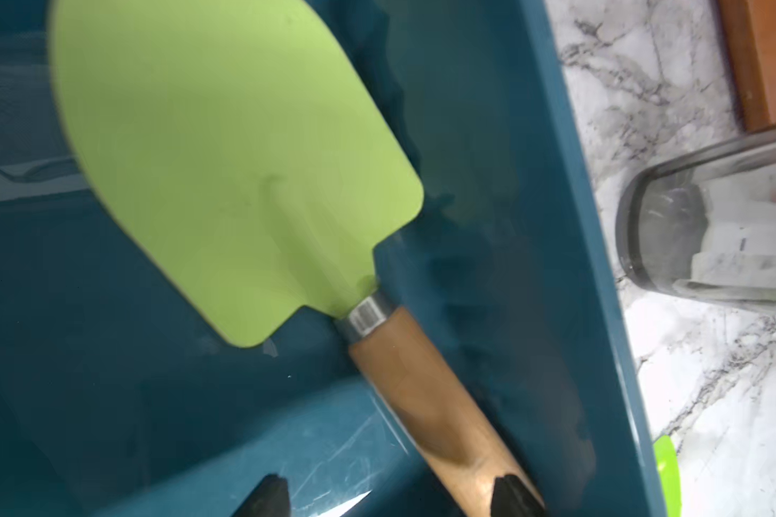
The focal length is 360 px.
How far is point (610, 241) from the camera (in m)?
0.167
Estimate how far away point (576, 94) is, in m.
0.152
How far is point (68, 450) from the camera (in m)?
0.090
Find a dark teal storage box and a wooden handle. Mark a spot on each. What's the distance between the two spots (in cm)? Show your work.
Dark teal storage box: pixel (72, 432), depth ≈ 9.0 cm
Wooden handle: pixel (396, 357), depth ≈ 10.6 cm
Offset in the image plane ≈ 8.3 cm
Depth offset = 10.6 − 9.0 = 1.6 cm
Distance = √(offset in the image plane² + depth offset²) = √(8.3² + 1.6²) = 8.5 cm
